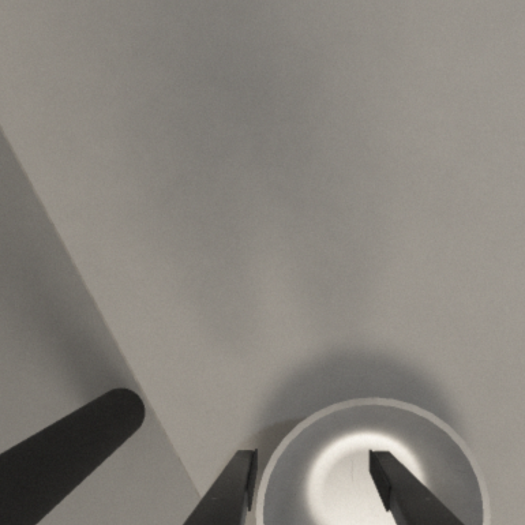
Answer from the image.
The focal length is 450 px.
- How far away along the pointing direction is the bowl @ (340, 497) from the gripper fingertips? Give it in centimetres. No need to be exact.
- 5 cm.
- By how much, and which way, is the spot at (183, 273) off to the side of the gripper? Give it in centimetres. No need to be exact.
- Left: 6 cm.
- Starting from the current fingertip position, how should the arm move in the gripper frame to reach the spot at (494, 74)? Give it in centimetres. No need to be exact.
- Right: 9 cm; up: 16 cm; forward: 5 cm.
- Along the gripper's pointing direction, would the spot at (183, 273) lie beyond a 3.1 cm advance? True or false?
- True.
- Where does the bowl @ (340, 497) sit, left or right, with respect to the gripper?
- Right.
